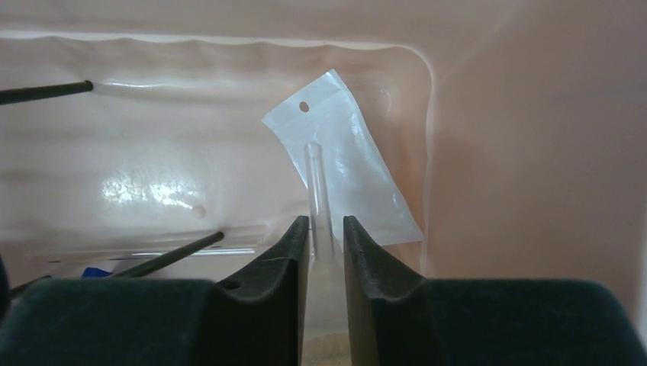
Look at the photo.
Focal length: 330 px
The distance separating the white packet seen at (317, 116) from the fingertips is 0.07 m.
